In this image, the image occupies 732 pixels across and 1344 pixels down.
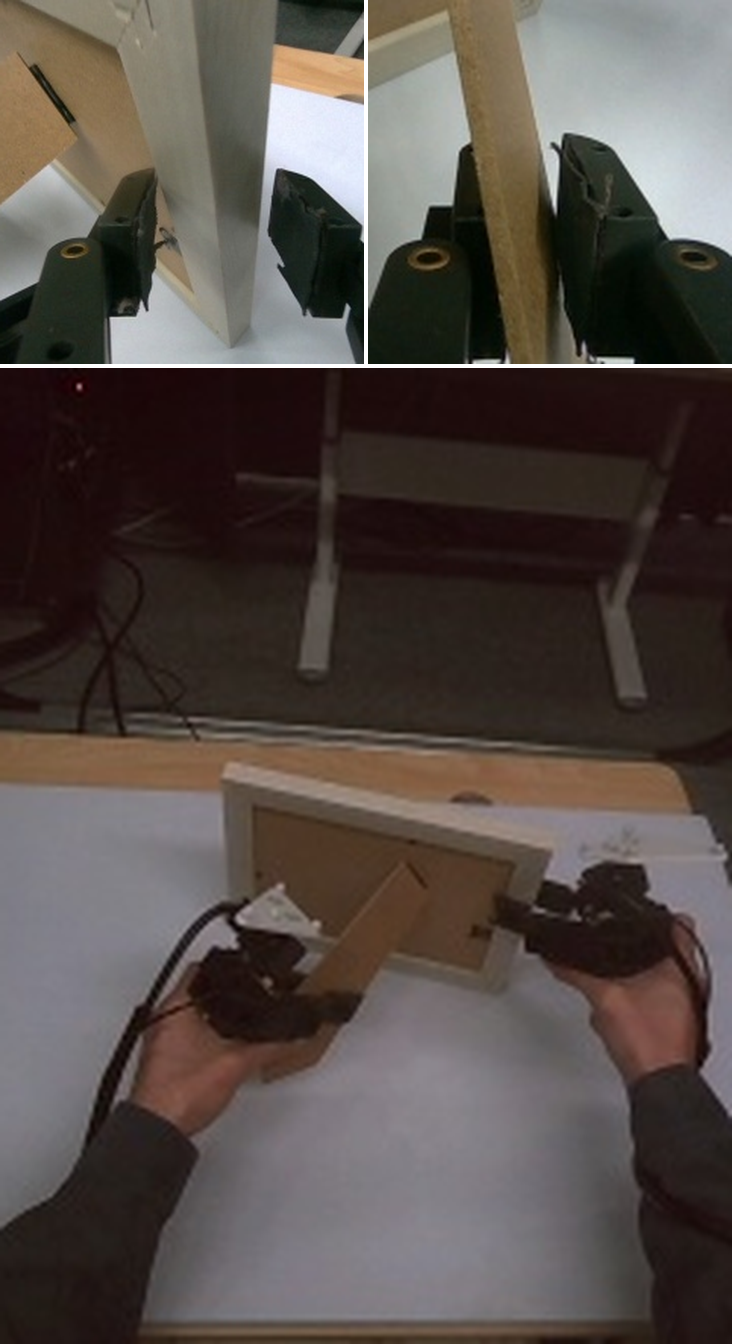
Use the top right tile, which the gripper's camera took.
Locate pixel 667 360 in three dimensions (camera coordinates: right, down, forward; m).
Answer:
(0.015, 0.023, 0.070)

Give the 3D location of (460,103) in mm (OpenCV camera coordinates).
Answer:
(-38, -33, 208)

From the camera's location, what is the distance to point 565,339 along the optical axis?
90 mm

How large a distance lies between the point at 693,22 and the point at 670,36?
0.073 feet

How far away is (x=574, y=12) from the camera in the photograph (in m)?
0.258

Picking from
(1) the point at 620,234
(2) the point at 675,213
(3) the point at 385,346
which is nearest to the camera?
(3) the point at 385,346

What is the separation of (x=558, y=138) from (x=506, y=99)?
0.132 meters

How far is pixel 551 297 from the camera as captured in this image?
0.086 m

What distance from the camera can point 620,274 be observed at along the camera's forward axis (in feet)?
0.263

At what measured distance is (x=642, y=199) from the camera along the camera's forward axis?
0.086m

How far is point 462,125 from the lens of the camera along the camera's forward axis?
203 millimetres

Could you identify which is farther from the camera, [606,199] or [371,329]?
[606,199]

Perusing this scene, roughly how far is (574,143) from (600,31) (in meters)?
0.171

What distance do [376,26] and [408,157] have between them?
50 millimetres

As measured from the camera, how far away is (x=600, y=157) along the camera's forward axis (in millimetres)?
98

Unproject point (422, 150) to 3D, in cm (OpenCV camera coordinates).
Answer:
(-4.9, -1.2, 19.2)

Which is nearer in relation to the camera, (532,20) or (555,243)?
(555,243)

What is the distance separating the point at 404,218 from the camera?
0.176 metres

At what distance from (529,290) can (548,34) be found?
19.3 cm

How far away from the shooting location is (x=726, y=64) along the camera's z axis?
0.278 m

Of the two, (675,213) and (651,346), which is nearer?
(651,346)

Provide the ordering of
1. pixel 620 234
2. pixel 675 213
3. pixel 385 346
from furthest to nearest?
pixel 675 213, pixel 620 234, pixel 385 346
